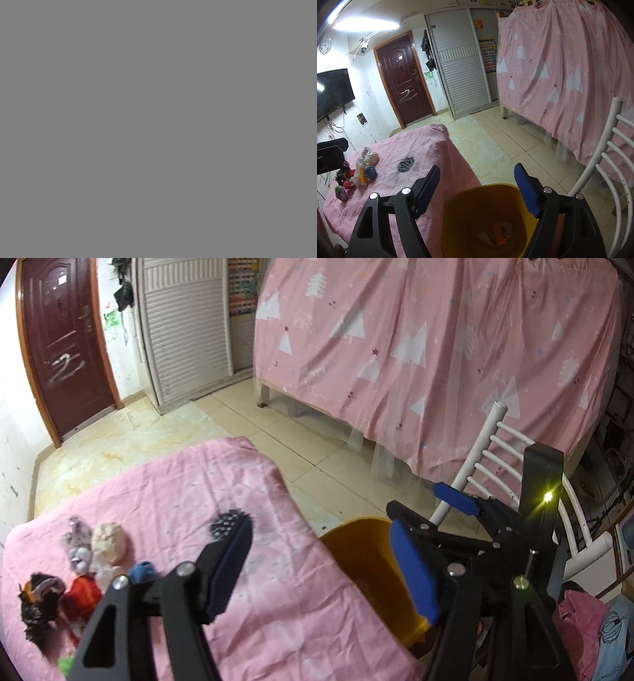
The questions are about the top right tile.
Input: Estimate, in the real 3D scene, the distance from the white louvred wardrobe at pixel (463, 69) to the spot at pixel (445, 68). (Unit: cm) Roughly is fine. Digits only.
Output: 30
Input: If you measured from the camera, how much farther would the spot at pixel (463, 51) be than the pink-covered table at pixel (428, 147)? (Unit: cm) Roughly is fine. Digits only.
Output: 137
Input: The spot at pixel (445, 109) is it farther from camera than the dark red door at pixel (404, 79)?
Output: yes
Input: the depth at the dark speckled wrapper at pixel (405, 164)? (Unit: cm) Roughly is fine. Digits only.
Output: 24
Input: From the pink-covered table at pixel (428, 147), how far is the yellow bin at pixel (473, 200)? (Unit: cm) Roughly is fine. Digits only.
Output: 19
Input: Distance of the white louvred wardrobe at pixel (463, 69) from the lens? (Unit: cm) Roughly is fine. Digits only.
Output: 179
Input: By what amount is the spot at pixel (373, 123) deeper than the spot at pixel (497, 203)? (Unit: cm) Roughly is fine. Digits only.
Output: 132
